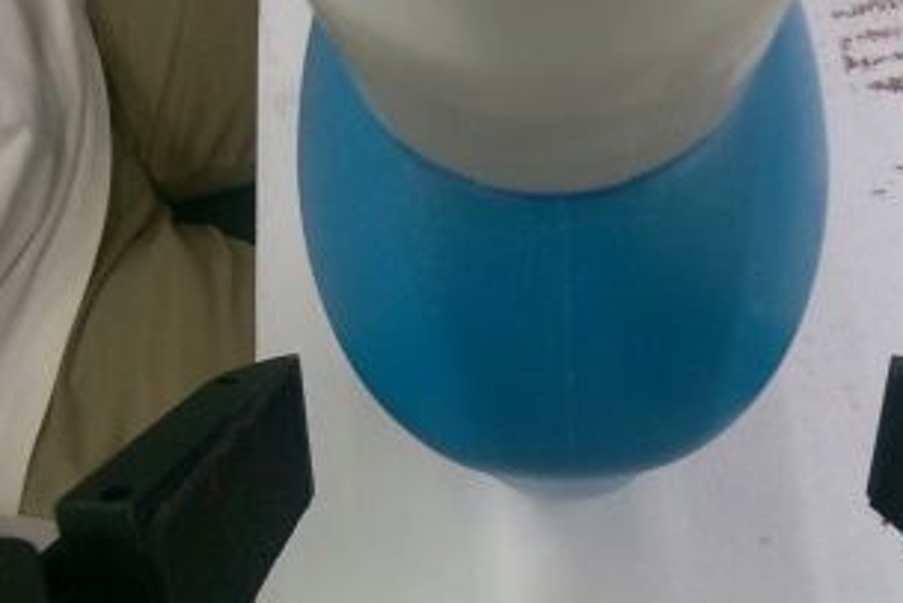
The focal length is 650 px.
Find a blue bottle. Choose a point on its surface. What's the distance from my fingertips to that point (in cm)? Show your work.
Where the fingertips would meet: at (579, 384), depth ≈ 11.2 cm
Blue bottle: at (568, 289), depth ≈ 4.9 cm
Ahead = object depth - fingertip depth = 4.9 - 11.2 = -6.3 cm
Right of the fingertips ≈ -0.6 cm
Down from the fingertips ≈ -1.1 cm
Distance = √(ahead² + right² + down²) = √((-6.3)² + (-0.6)² + (-1.1)²) = 6.4 cm
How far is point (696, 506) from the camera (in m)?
0.208
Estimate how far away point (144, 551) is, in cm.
6.0
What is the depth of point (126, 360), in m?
0.340
